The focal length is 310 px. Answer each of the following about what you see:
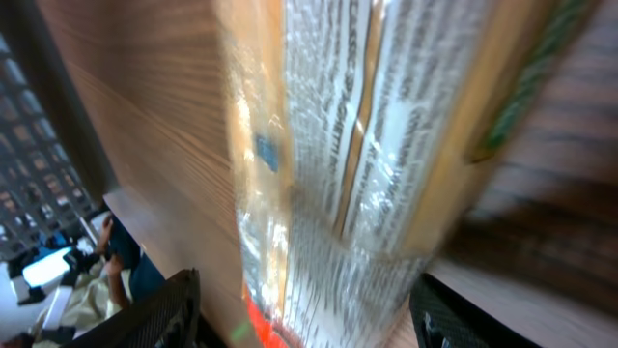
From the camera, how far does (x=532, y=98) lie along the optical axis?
65mm

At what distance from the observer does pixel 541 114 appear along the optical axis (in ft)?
0.21

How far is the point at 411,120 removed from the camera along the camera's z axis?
7.4cm

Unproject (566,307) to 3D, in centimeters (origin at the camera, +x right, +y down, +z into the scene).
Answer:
(6.6, 3.4, 7.9)

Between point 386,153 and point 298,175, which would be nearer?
point 386,153

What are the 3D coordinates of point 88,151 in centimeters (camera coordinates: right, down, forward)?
(-31.4, -3.1, 44.8)

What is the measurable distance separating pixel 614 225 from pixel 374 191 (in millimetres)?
51

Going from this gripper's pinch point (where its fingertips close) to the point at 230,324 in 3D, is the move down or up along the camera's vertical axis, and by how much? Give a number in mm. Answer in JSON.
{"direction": "down", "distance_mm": 139}

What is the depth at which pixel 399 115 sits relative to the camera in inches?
2.96

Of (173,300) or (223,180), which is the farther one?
(223,180)

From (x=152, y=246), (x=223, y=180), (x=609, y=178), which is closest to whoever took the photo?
(x=609, y=178)

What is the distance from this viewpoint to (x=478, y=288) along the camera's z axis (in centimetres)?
9.5

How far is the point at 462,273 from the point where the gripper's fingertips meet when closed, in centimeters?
4.9

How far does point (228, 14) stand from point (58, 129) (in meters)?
0.41

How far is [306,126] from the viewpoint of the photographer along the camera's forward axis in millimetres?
98

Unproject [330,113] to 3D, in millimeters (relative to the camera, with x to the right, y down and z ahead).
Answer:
(7, -17, 90)

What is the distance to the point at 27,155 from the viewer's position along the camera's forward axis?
0.39 meters

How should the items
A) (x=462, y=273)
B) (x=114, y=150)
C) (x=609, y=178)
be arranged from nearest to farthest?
(x=609, y=178) → (x=462, y=273) → (x=114, y=150)

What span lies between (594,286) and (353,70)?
76 millimetres

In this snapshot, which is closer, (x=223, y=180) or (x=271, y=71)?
(x=271, y=71)

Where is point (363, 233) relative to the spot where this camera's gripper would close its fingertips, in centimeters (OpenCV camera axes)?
(1.8, -1.6, 0.4)

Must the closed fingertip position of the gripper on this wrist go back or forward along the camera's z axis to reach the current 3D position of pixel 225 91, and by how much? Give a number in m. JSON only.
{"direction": "forward", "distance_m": 0.051}

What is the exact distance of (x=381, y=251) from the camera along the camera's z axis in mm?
98

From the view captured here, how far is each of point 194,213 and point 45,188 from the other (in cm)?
30.4

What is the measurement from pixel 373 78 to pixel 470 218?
48 millimetres

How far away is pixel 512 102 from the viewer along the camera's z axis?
67 mm
